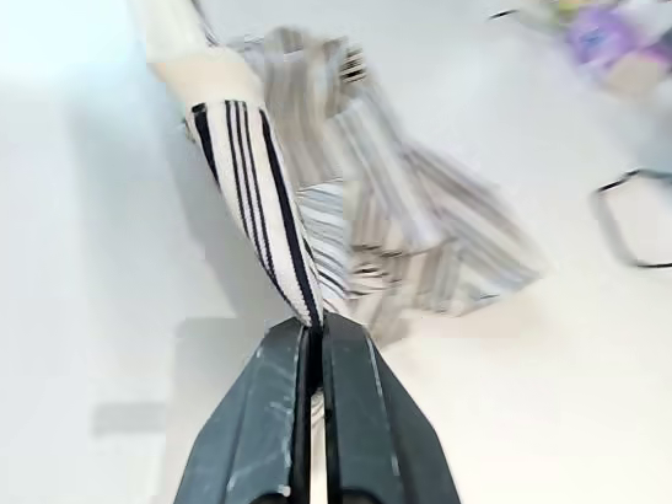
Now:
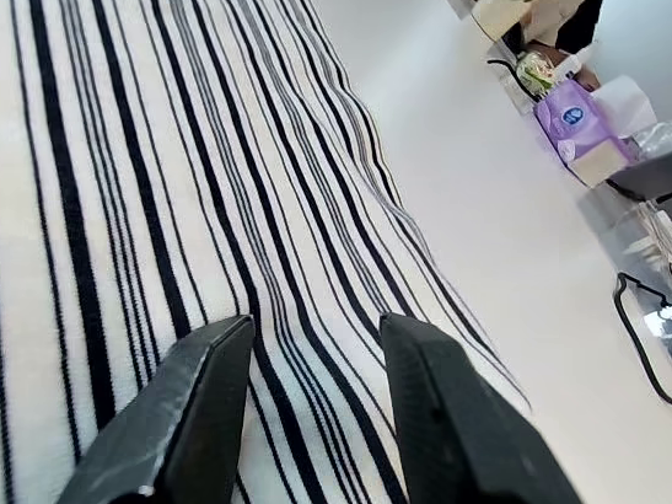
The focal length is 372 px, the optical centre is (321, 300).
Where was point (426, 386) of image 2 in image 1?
on the gripper
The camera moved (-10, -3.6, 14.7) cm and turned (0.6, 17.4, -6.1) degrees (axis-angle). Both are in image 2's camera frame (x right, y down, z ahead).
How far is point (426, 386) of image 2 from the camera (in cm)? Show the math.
Same point in image 1: it moves with the camera, so can't triangulate
Estimated depth: about 6.7 cm
